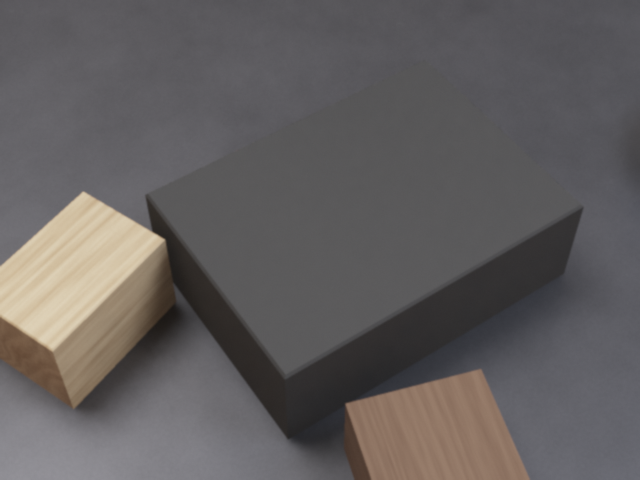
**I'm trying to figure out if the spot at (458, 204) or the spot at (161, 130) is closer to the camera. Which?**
Closer: the spot at (458, 204)

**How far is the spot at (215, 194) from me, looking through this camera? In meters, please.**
Close to 0.333 meters.

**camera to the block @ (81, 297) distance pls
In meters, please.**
Roughly 0.313 meters.

